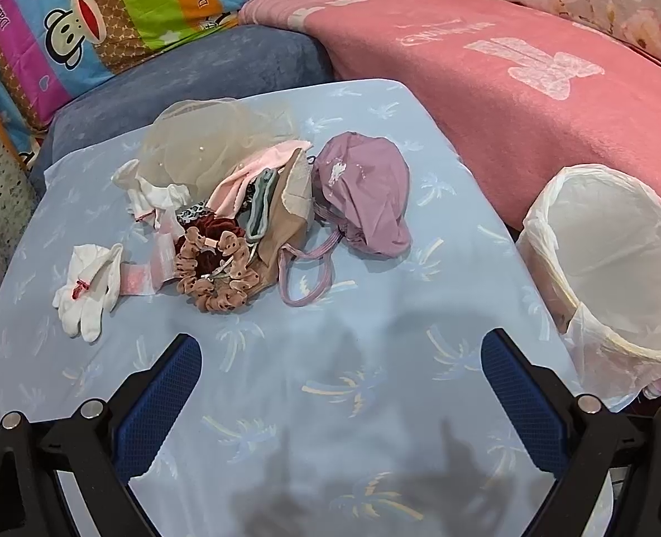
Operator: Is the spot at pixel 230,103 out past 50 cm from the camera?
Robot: no
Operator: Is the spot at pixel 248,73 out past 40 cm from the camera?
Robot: yes
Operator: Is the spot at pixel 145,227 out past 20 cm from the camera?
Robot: yes
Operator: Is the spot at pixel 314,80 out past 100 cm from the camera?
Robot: no
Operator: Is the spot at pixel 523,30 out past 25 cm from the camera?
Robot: yes
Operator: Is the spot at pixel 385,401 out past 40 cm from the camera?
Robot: no
